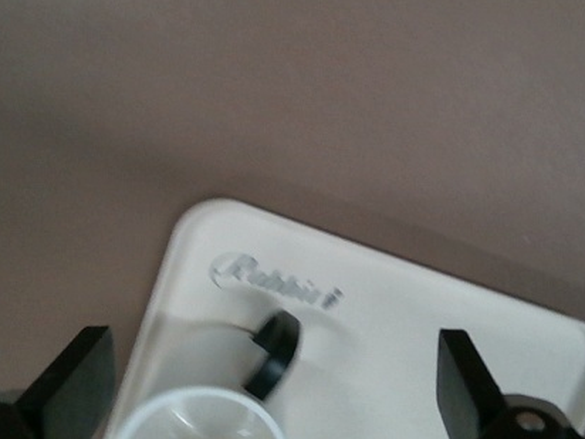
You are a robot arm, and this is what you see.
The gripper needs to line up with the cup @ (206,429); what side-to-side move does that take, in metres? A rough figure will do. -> Something like 0.06 metres to the left.
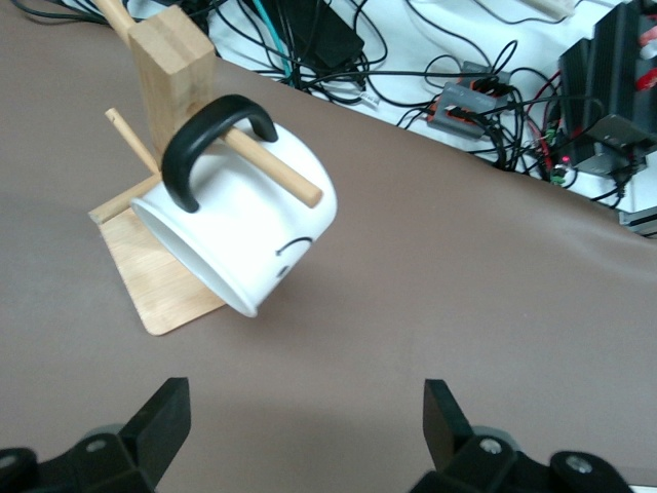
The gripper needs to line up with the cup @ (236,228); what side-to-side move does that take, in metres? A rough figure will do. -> Something like 0.04 metres to the left.
